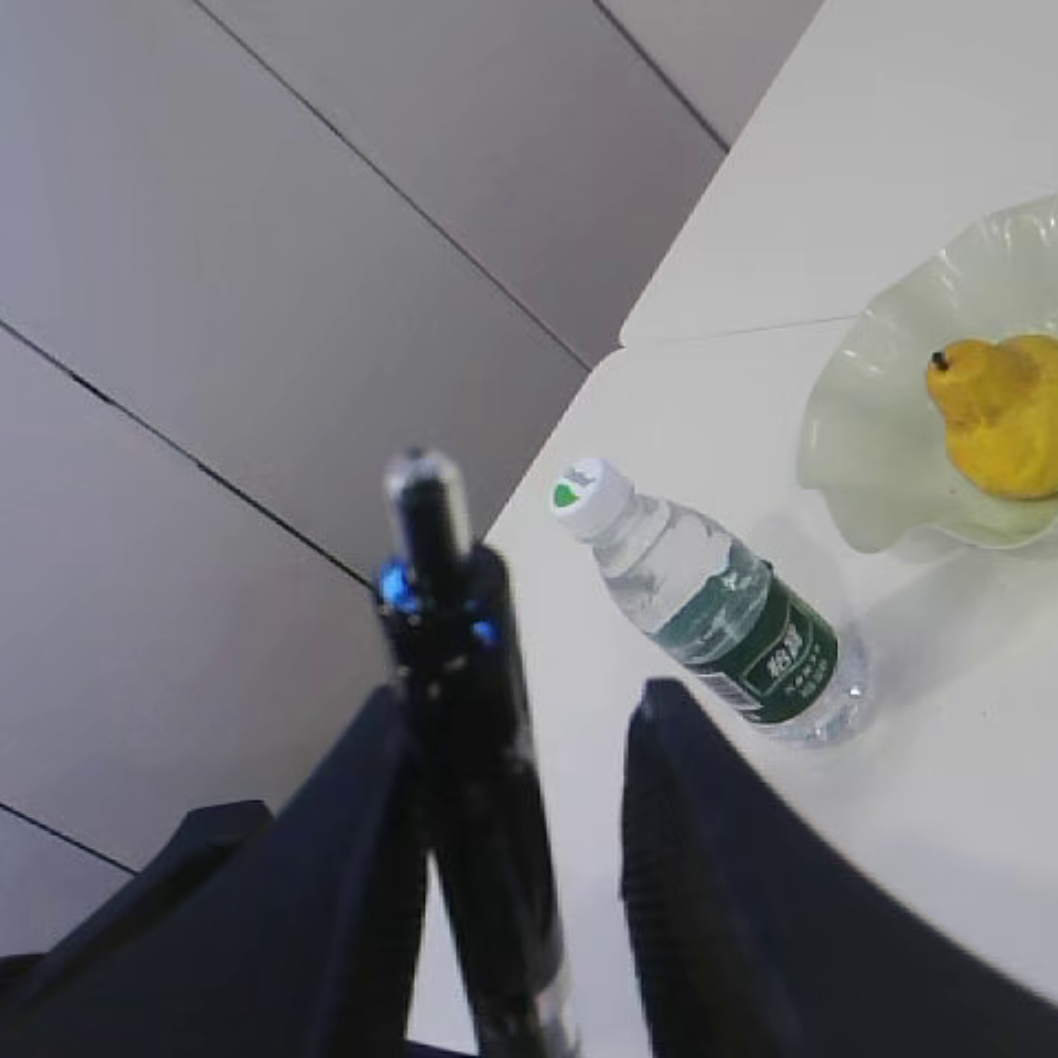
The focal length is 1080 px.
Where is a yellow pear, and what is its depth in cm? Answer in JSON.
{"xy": [1023, 402], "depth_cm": 47.1}
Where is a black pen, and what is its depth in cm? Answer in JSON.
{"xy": [446, 605], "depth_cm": 9.8}
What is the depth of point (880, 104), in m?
0.857
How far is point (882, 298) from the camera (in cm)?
59.4
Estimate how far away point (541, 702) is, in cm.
69.5
